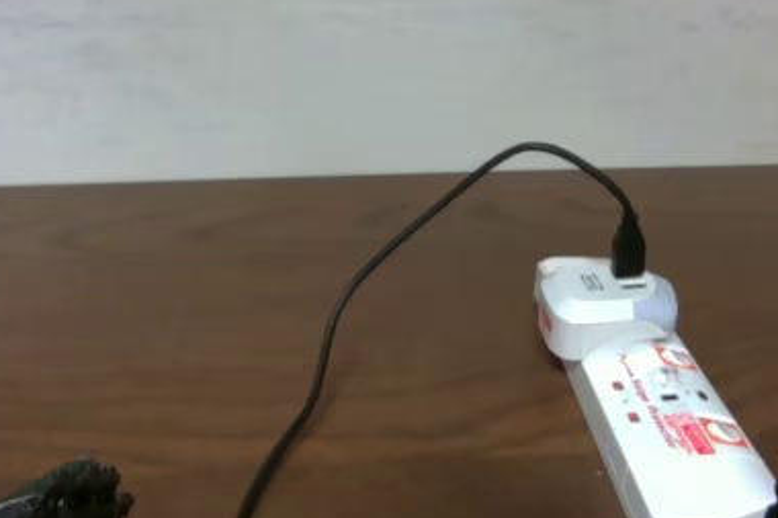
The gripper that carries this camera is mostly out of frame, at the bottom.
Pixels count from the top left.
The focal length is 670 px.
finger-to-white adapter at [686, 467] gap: 22.3 centimeters
